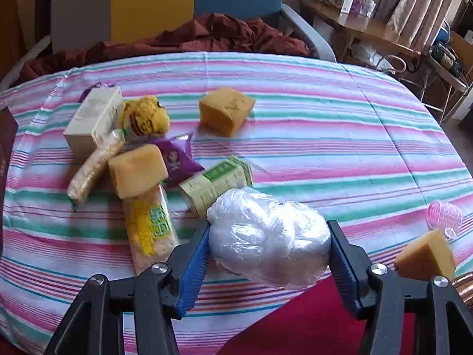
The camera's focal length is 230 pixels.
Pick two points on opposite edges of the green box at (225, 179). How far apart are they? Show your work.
Actual size ≈ 7.8 cm
Edge pixels: (187, 204), (249, 165)
Size in pixels = √((249 − 187)² + (204 − 165)²) = 73 px
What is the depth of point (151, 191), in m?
0.21
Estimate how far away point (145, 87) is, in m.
0.34
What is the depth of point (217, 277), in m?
0.19
